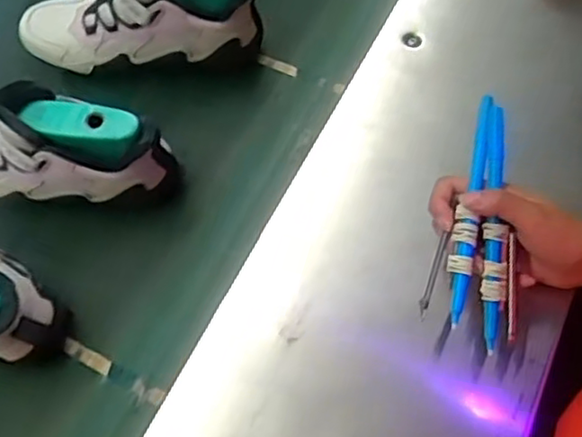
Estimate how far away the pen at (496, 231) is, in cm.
45.6
